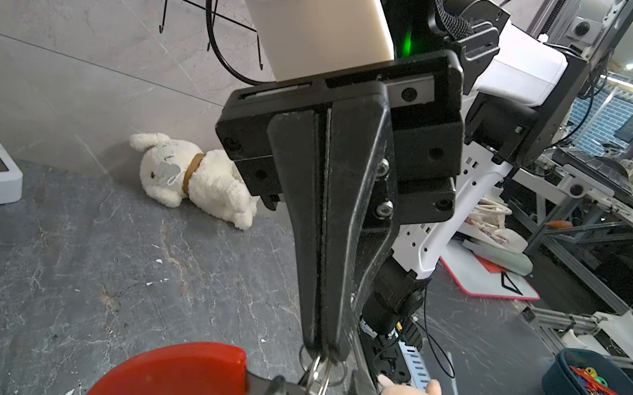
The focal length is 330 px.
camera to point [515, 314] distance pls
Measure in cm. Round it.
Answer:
Approx. 78cm
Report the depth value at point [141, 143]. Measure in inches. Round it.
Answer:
Approx. 25in
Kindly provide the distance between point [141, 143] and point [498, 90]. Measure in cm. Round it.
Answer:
Approx. 61cm
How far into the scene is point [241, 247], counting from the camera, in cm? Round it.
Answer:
Approx. 63cm
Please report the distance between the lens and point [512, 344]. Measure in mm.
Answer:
Approx. 686mm
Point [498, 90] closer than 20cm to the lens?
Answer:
No
